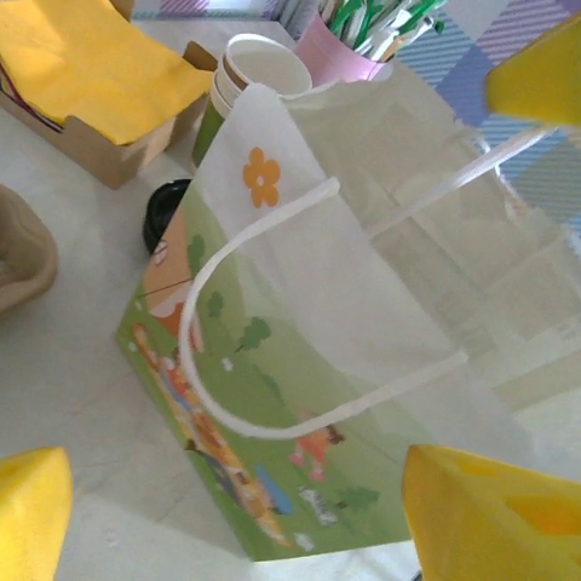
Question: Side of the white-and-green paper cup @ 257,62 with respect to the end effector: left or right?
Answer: right

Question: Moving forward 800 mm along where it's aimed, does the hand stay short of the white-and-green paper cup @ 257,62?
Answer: No.

